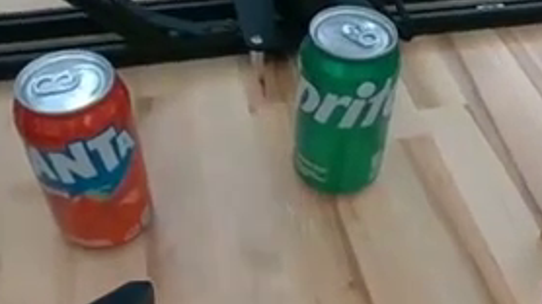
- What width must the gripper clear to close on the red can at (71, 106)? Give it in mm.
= 61
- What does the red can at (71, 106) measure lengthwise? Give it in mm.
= 126
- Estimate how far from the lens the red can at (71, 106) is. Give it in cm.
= 33.9
